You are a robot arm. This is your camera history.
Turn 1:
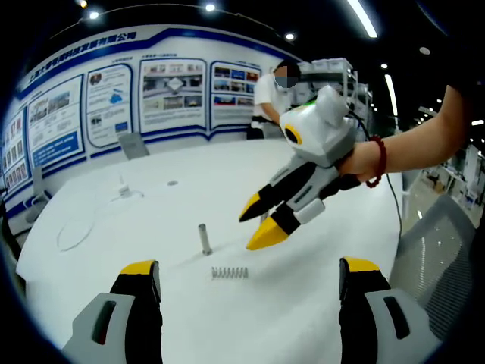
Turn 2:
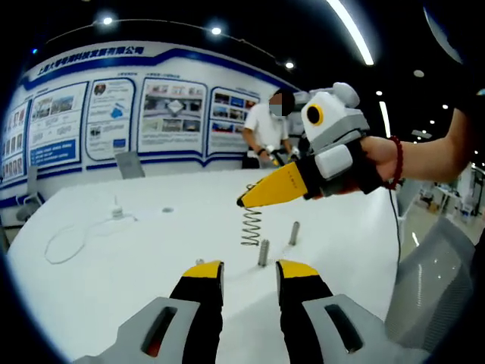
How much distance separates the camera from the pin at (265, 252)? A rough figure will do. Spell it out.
twenty-six centimetres
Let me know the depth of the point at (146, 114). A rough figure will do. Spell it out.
one hundred sixty-two centimetres
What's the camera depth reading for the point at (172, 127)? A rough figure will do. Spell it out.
one hundred ninety-one centimetres
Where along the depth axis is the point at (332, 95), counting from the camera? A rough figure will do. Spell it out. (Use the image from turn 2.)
fifteen centimetres
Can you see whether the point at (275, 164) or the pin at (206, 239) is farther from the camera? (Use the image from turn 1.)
the point at (275, 164)
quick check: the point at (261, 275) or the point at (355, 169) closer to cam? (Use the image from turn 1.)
the point at (355, 169)
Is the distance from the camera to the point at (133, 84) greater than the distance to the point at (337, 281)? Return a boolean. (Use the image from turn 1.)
true
